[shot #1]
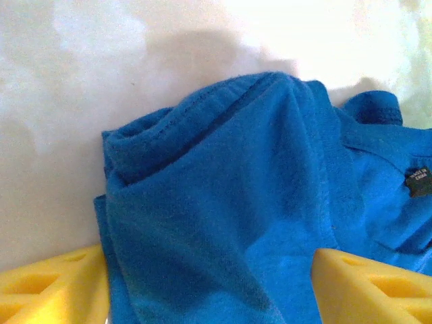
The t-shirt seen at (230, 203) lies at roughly 84 millimeters from the camera.
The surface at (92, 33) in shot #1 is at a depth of 82 millimeters.
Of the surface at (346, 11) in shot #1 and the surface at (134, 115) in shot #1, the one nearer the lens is the surface at (134, 115) in shot #1.
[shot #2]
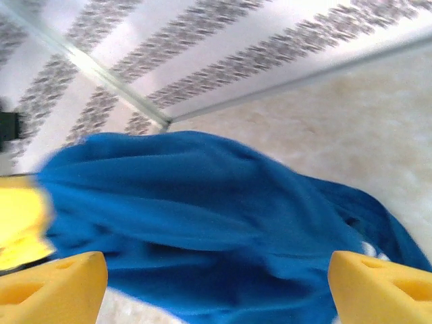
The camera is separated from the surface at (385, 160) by 367 millimeters.
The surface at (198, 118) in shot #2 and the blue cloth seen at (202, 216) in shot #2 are 654 millimeters apart.
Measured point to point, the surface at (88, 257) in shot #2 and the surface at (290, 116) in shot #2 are 505 millimeters apart.
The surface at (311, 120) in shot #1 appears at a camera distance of 101 millimeters.
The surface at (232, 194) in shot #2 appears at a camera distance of 165 millimeters.
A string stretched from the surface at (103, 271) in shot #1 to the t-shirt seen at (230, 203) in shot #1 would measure 47 millimeters.
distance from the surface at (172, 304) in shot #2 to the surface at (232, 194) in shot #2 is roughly 71 millimeters
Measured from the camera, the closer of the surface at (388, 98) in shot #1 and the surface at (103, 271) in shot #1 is the surface at (103, 271) in shot #1.
